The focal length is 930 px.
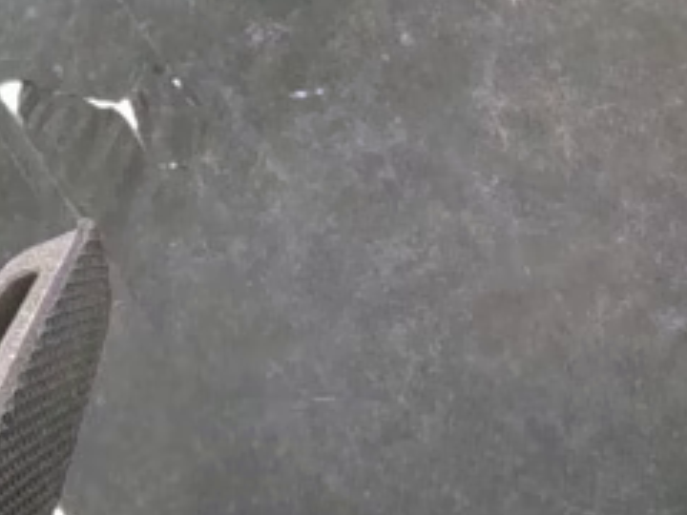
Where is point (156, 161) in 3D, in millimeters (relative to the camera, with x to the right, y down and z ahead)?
(-59, -30, 297)

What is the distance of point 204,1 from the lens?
1.055 feet

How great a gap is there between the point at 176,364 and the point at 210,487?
0.124 feet

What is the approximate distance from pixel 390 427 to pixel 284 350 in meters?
0.038

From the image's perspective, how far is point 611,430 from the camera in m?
0.237

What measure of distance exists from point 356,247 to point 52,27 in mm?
140

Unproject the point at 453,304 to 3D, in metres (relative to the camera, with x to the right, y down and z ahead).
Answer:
(0.031, 0.014, 0.259)

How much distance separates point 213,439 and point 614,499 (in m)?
0.108

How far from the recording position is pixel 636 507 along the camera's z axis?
0.227m

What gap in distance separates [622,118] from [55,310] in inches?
7.91

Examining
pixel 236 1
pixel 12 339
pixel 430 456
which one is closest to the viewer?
pixel 12 339

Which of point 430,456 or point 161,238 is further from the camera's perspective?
point 161,238

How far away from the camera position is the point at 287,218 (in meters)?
0.280

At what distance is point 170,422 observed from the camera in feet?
0.852

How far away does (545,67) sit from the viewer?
0.287 metres

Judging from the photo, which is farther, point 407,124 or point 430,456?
point 407,124

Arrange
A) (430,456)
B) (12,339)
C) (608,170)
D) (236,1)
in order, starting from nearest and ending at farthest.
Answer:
(12,339) → (430,456) → (608,170) → (236,1)

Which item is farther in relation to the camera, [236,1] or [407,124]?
[236,1]

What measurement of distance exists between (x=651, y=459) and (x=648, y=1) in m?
0.144

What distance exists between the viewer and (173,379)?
26.5 cm

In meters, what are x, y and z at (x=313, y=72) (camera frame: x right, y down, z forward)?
(-0.009, -0.058, 0.302)

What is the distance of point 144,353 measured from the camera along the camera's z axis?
27.0cm

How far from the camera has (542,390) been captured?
0.802 feet
